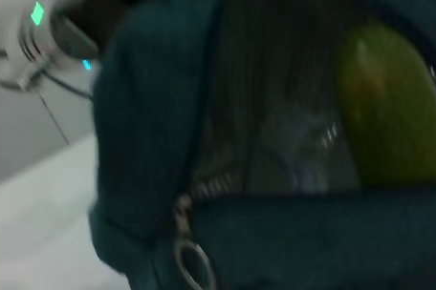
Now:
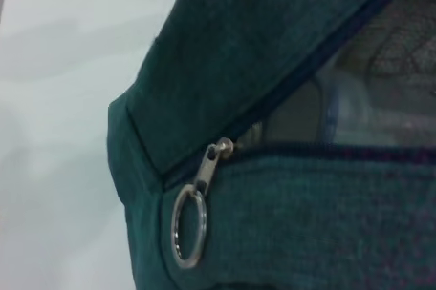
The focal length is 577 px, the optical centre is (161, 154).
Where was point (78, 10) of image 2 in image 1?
[45, 190]
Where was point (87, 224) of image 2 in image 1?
out of view
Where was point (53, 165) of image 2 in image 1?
out of view
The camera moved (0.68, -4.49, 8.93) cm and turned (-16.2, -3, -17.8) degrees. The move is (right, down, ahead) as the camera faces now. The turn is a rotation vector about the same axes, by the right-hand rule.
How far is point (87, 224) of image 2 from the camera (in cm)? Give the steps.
In image 1: out of view, so can't triangulate
Depth by eye ~ 40.5 cm
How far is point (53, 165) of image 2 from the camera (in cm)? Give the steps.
In image 1: out of view, so can't triangulate
Depth by eye ~ 46.1 cm
